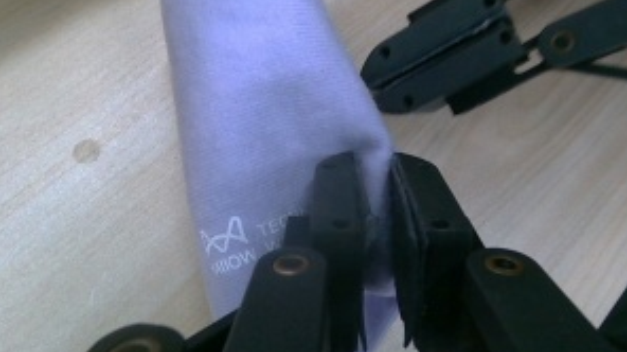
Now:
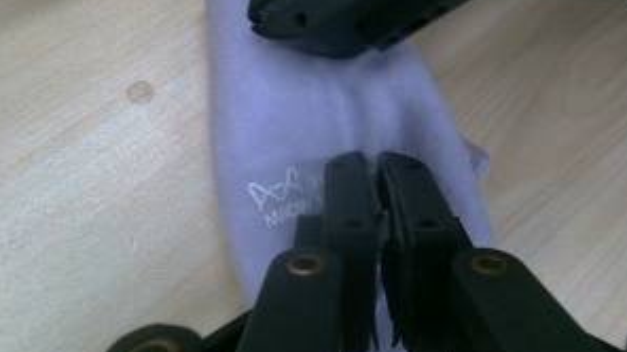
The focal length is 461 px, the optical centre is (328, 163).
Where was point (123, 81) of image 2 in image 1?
[69, 142]
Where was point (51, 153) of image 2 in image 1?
[3, 219]
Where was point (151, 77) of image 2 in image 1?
[96, 135]
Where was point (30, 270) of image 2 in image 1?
out of view
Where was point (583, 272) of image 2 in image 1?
hidden
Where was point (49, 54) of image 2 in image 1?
out of view
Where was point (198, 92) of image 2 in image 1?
[143, 146]
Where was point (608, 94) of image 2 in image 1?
[544, 112]
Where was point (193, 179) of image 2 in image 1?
[144, 231]
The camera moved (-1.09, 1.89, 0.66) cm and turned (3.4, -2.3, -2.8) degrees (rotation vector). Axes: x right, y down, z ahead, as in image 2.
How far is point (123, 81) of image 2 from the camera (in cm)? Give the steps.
Match in image 1: (69, 142)
Lens distortion: small
With the camera's turn undone = (69, 142) rotated by (-3.4, 2.3, 2.8) degrees = (94, 158)
Parallax in y = 158 − 81 = 77 px
Pixels from centre = 158 − 163 = -5 px
Depth = (focal length × move down − pixels from centre × move ahead) / parallax = (461 × 1.89 − (-5) × 0.66) / 77 = (871.29 − (-3.3)) / 77 = 874.59 / 77 = 11.4 cm
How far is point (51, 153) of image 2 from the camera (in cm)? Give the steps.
Match in image 1: (3, 219)
Lens distortion: small
With the camera's turn undone = (3, 219) rotated by (-3.4, 2.3, 2.8) degrees = (25, 230)
Parallax in y = 230 − 153 = 77 px
Pixels from centre = 230 − 163 = 67 px
Depth = (focal length × move down − pixels from centre × move ahead) / parallax = (461 × 1.89 − 67 × 0.66) / 77 = (871.29 − 44.22) / 77 = 827.07 / 77 = 10.7 cm
